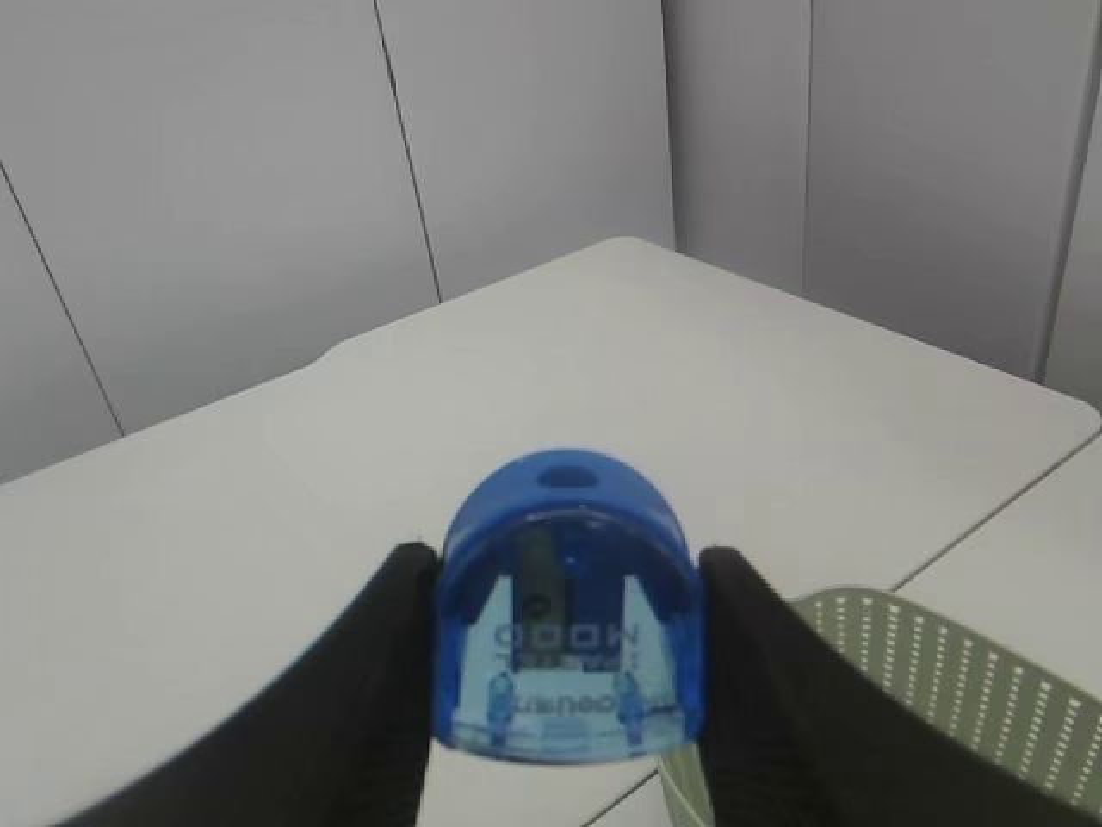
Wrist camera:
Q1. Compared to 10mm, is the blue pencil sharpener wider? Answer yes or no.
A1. Yes

